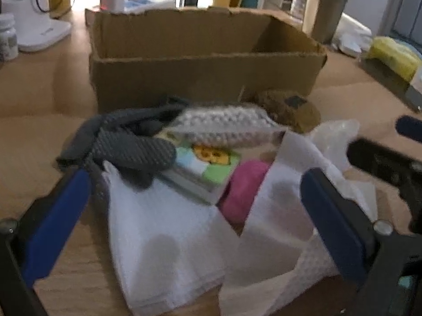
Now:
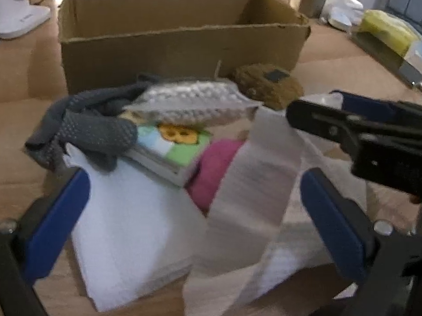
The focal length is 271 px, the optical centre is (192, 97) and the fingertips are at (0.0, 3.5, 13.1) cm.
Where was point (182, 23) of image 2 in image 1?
[213, 50]
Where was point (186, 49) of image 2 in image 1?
[215, 75]
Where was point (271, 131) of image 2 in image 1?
[297, 153]
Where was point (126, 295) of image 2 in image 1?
[163, 305]
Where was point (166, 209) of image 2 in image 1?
[199, 224]
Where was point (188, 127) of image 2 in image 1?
[220, 149]
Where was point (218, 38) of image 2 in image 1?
[245, 65]
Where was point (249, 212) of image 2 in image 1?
[279, 227]
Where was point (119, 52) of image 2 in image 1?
[153, 75]
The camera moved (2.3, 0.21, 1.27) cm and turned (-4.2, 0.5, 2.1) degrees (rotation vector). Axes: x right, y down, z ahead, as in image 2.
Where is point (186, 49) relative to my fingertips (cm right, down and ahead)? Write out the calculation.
In image 1: (215, 75)
Lens distortion: small
Without the rotation = (215, 75) rotated by (4.2, -0.5, -2.1) degrees = (212, 54)
Shift in x = 212 - 186 = 26 px
Pixels from centre = 212 - 192 = 20 px
Depth = (focal length * move right - pixels from centre * move ahead) / shift = (271 * 2.3 - 20 * 1.27) / 26 = (623.3 - 25.4) / 26 = 597.9 / 26 = 23.0 cm
Right of the camera = (x - centre x) * depth / focal length = (186 - 192) * 23.0 / 271 = -0.5 cm
Down from the camera = (y - centre y) * depth / focal length = (49 - 97) * 23.0 / 271 = -4.1 cm
Offset = (right, down, depth) - fingertips = (-0.5, -4.1, 23.0) - (0.0, 3.5, 13.1) = (-0.5, -7.6, 9.9) cm
Would closing now pinch that exact spot? no
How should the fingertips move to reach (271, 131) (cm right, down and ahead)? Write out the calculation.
In image 1: (297, 153)
Lens distortion: too large to triangulate
Depth ~ 17.3 cm
Right of the camera ~ 5.2 cm
Down from the camera ~ 2.3 cm
Offset = (right, down, depth) - fingertips = (5.2, 2.3, 17.3) - (0.0, 3.5, 13.1) = (5.2, -1.2, 4.2) cm
Would closing now pinch that exact spot? no
